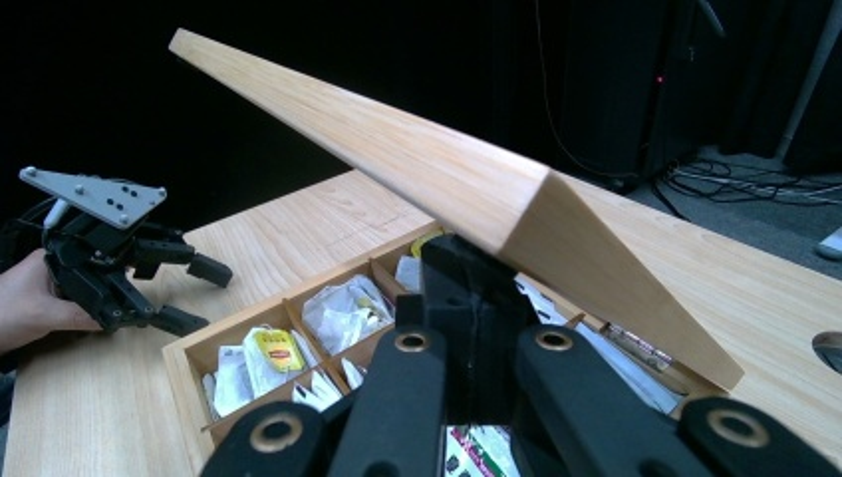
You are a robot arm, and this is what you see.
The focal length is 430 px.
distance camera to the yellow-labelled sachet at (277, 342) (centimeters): 27.9
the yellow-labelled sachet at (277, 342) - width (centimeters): 2.1
